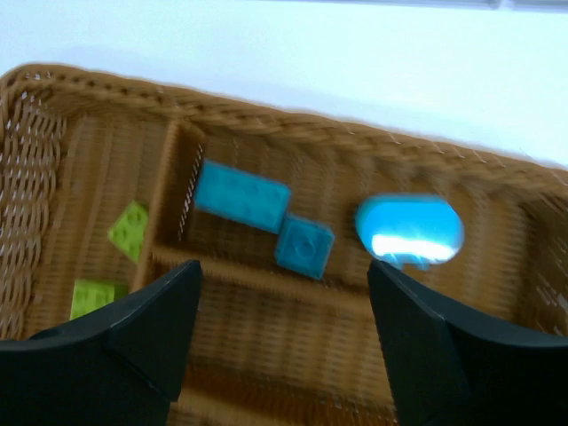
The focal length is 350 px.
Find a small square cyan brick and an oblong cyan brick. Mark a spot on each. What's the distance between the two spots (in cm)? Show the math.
Small square cyan brick: pixel (303, 248), depth ≈ 23.8 cm
Oblong cyan brick: pixel (241, 196), depth ≈ 24.4 cm
Offset in the image plane ≈ 5.6 cm
Depth offset = 24.4 - 23.8 = 0.6 cm
Distance = √(offset in the image plane² + depth offset²) = √(5.6² + 0.6²) = 5.6 cm
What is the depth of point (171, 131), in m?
0.214
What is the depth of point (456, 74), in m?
0.254
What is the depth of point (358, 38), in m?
0.259
